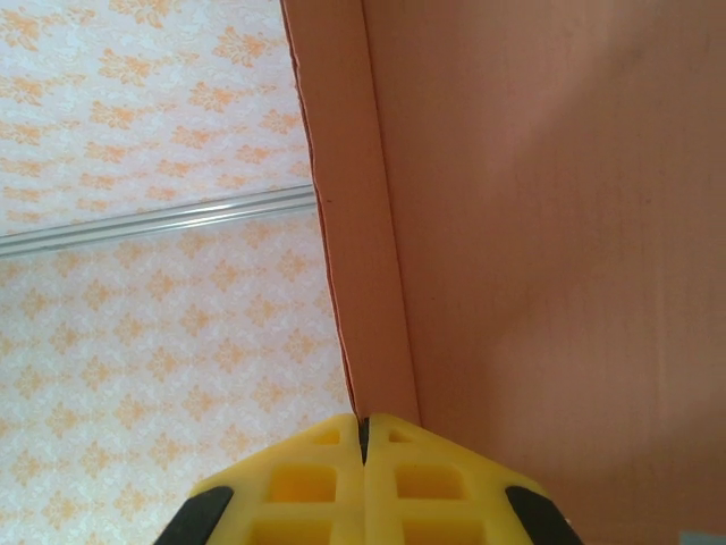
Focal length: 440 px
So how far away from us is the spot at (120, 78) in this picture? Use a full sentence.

The camera's distance to the spot at (120, 78) comes out to 47.1cm.

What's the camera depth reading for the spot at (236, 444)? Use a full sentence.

Along the camera's viewing axis, the spot at (236, 444) is 72.8cm out.

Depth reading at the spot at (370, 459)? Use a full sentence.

In camera coordinates, the spot at (370, 459) has a depth of 7.0cm.

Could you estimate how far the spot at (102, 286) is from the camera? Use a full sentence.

Seen from the camera, the spot at (102, 286) lies at a depth of 81.3cm.

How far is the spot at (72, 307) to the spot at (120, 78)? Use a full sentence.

The spot at (72, 307) and the spot at (120, 78) sit about 51.8cm from each other.

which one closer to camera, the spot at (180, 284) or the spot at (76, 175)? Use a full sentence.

The spot at (180, 284) and the spot at (76, 175) differ in depth, and the closer of them is the spot at (76, 175).

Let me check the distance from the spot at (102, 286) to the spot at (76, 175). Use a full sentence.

Measured point to point, the spot at (102, 286) and the spot at (76, 175) are 24.4cm apart.

